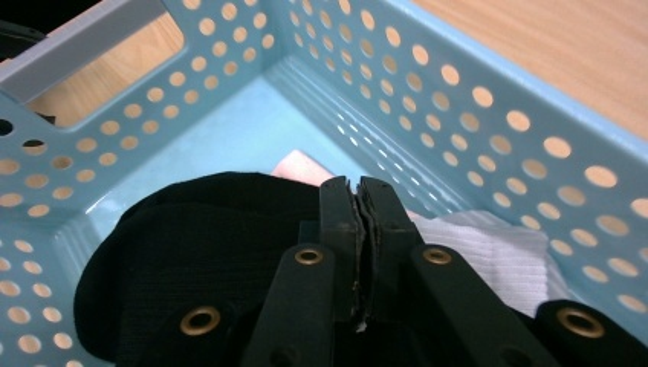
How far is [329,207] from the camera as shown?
0.296ft

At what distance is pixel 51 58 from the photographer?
0.14 m

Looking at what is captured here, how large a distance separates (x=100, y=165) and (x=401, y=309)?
7.44 inches

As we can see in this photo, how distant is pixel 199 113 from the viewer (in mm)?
213

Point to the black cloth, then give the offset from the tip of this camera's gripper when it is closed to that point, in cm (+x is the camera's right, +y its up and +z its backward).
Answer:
(199,236), offset (-6.6, -1.8, -4.1)

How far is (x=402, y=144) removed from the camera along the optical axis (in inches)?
7.42

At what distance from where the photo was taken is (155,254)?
15.6 cm

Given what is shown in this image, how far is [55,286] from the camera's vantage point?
0.17 meters

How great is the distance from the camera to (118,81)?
25.1cm

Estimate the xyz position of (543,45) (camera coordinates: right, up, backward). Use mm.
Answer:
(142, 89, -212)

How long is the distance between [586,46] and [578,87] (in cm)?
3.4

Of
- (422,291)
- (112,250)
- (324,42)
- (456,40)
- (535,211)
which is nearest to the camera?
(422,291)

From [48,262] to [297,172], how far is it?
0.480 feet

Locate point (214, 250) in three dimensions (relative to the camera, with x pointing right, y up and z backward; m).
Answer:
(-0.049, -0.030, -0.148)

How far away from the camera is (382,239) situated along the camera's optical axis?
78 mm

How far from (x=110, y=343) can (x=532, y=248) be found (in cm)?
19.3

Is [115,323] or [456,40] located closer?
[456,40]

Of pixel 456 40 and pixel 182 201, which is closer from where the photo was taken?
pixel 456 40
